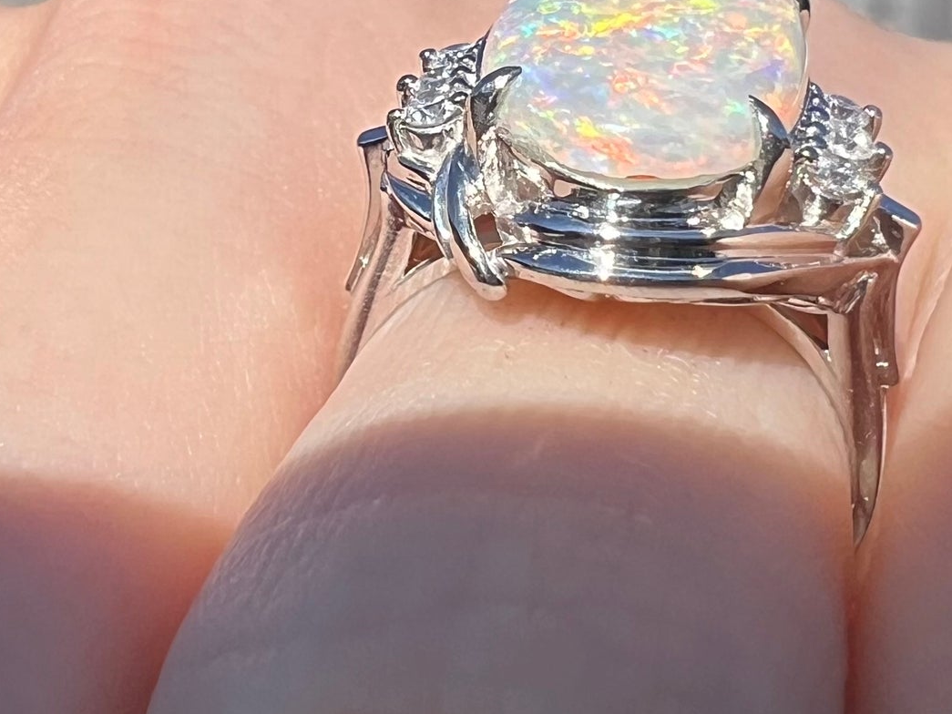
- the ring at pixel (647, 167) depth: 6.6 centimeters.
